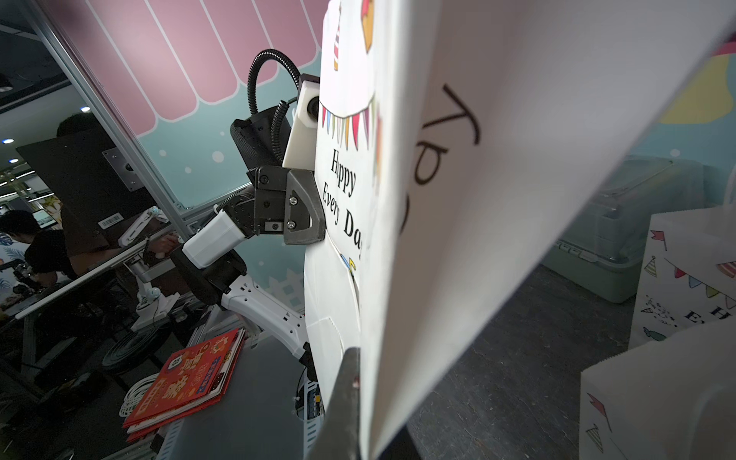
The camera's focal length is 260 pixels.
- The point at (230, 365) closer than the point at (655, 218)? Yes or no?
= No
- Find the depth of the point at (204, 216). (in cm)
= 69.5
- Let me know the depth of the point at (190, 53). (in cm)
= 59.1
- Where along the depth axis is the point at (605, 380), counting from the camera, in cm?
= 20.6
